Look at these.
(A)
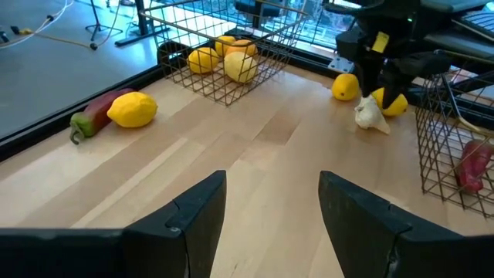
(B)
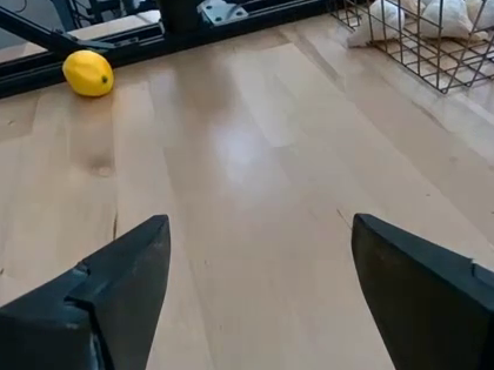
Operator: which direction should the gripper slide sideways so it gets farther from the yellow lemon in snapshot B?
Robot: right
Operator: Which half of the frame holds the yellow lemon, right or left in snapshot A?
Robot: right
